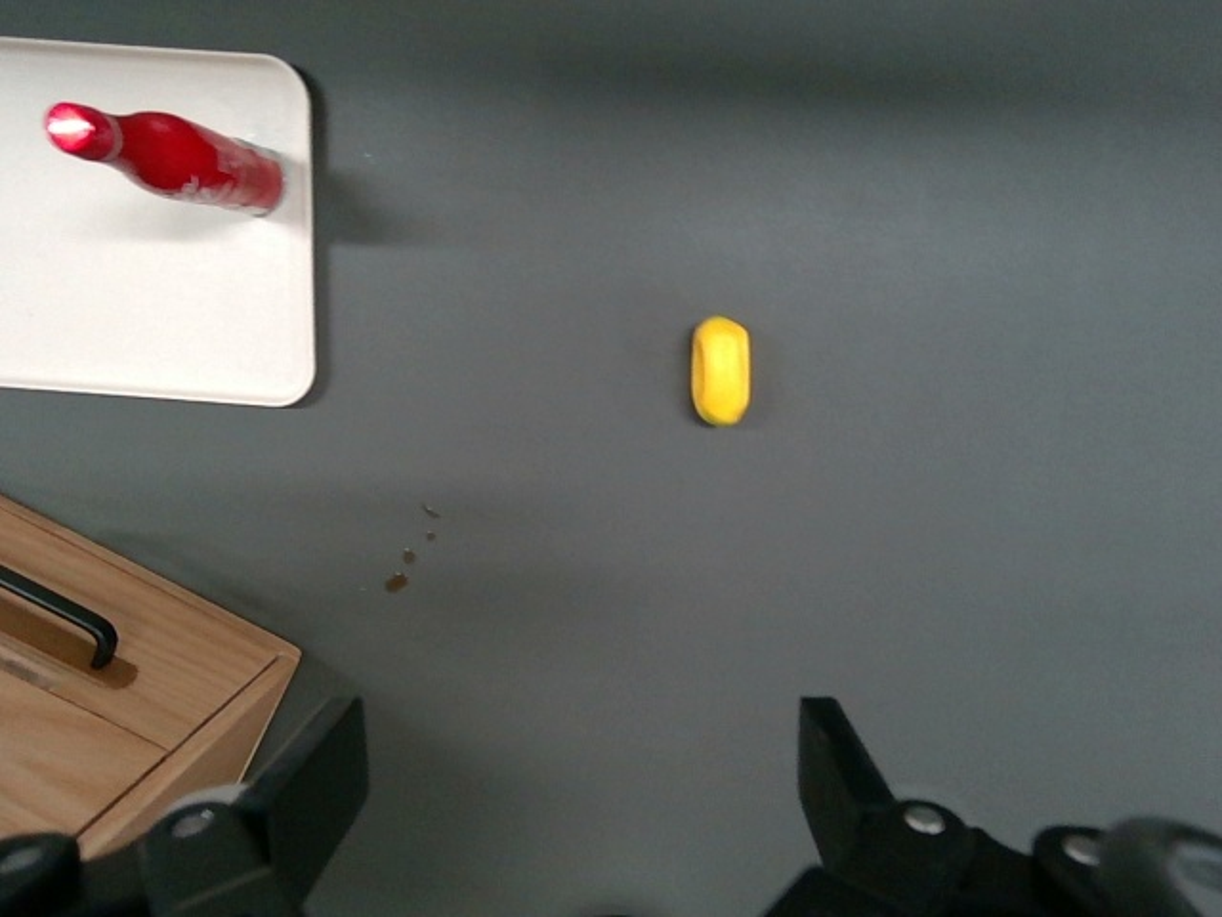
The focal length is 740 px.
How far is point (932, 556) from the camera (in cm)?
62.1
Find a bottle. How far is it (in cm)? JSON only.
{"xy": [168, 157], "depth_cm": 44.8}
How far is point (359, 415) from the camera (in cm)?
61.0
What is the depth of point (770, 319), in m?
0.585
